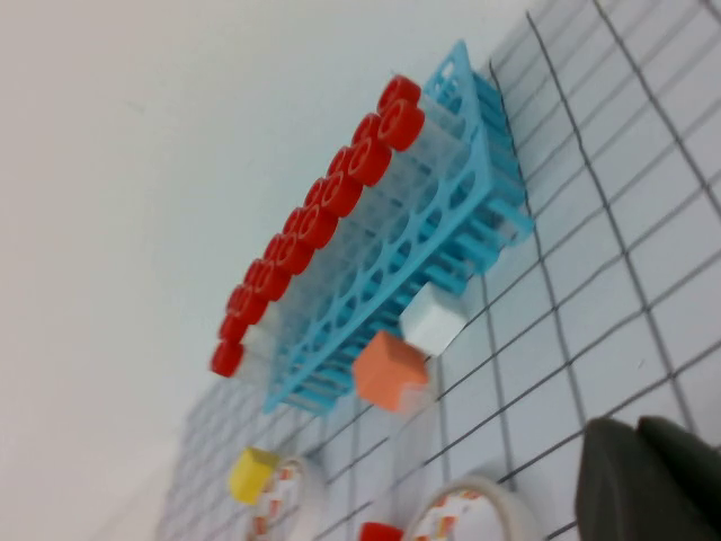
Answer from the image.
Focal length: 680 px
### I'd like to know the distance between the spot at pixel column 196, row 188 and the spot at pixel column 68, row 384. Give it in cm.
That's roughly 34.0 centimetres.

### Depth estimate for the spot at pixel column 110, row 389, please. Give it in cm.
Depth: 83.9 centimetres.

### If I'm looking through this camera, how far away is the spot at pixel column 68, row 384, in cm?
Somewhere near 83.3 centimetres.

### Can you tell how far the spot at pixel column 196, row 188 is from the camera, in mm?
It's roughly 656 millimetres from the lens.

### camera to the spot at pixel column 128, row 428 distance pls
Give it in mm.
About 887 millimetres from the camera.

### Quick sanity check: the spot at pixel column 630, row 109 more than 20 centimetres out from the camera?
yes

